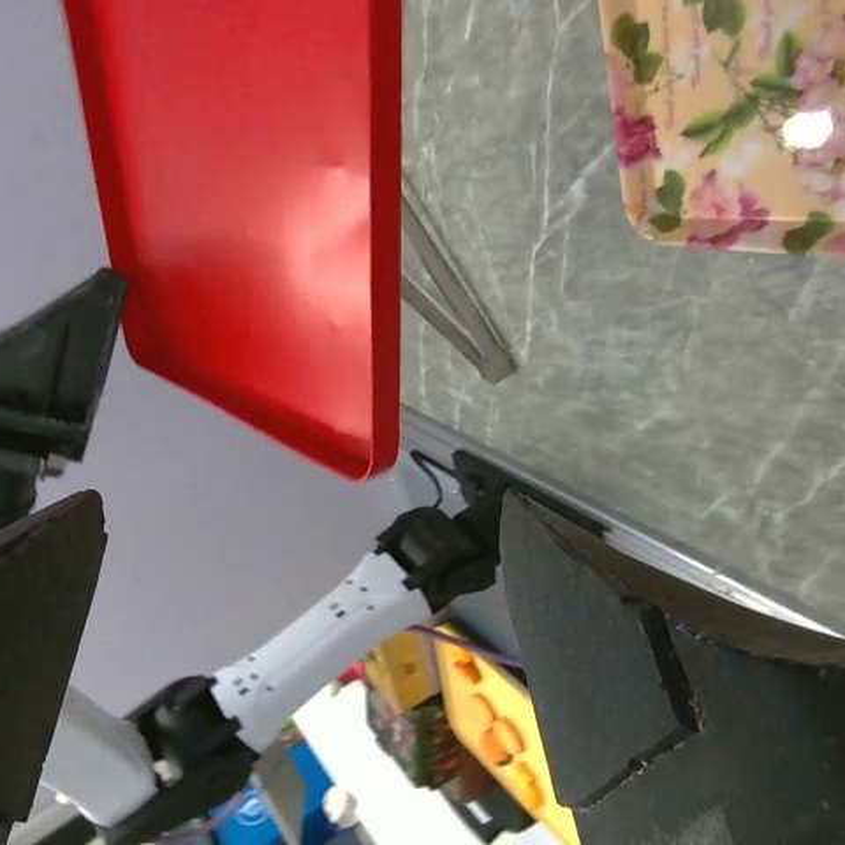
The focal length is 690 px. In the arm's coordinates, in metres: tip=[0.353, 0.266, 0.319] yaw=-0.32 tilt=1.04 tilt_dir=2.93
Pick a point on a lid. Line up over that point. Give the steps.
Lid: at (245, 115)
Spot straight below the gripper: right of the picture
Offset right in the picture ≈ -0.146 m
Offset up in the picture ≈ -0.006 m
Picture right, in the arm's axes = (cos(yaw), sin(yaw)) = (cos(-0.32), sin(-0.32)) = (0.949, -0.315)
Picture up, in the arm's axes = (-sin(yaw), cos(yaw)) = (0.315, 0.949)
Move = offset right × picture right + offset up × picture up = -0.146 × (0.949, -0.315) + (-0.006) × (0.315, 0.949) = (-0.140, 0.040) m
New position = tip + move = (0.353, 0.266) + (-0.140, 0.040) = (0.213, 0.306) m
Distance to move = √((-0.140)² + 0.040²) = 0.146 m
Already lined up (within 0.02 m)? 0.146 ≥ 0.02, so no
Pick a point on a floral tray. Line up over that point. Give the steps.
Floral tray: at (742, 97)
Spot straight below the gripper: right of the picture
Offset right in the picture ≈ -0.103 m
Offset up in the picture ≈ -0.048 m
Picture right, in the arm's axes = (cos(yaw), sin(yaw)) = (cos(-0.32), sin(-0.32)) = (0.949, -0.315)
Picture up, in the arm's axes = (-sin(yaw), cos(yaw)) = (0.315, 0.949)
Move = offset right × picture right + offset up × picture up = -0.103 × (0.949, -0.315) + (-0.048) × (0.315, 0.949) = (-0.113, -0.013) m
New position = tip + move = (0.353, 0.266) + (-0.113, -0.013) = (0.240, 0.253) m
Distance to move = √((-0.113)² + (-0.013)²) = 0.114 m
Already lined up (within 0.02 m)? 0.114 ≥ 0.02, so no
